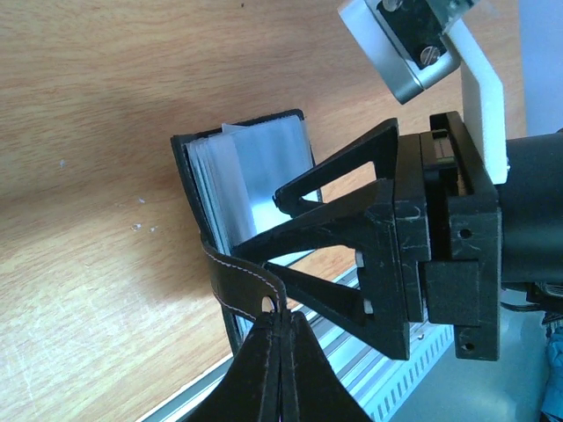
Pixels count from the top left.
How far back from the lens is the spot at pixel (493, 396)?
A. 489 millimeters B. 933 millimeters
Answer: A
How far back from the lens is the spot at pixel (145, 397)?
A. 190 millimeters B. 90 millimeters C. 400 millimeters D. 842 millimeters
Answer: A
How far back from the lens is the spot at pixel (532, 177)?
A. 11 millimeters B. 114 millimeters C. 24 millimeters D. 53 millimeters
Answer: B
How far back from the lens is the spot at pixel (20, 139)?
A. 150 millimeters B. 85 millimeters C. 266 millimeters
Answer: A
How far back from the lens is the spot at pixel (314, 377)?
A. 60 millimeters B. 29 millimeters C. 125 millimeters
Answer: A
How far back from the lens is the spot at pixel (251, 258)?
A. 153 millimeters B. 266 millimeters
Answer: A
